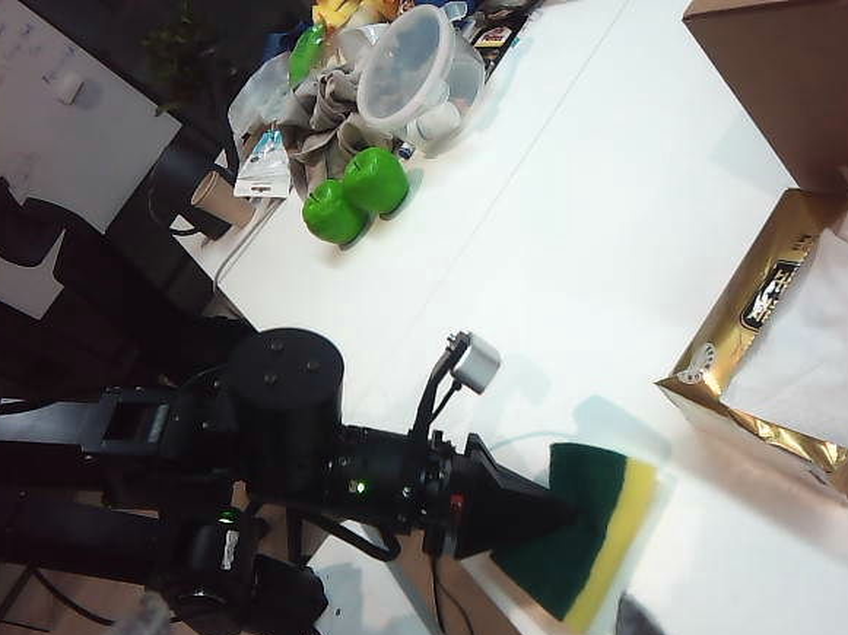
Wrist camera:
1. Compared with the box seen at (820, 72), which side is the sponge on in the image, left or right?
left
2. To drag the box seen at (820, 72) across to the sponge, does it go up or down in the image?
down
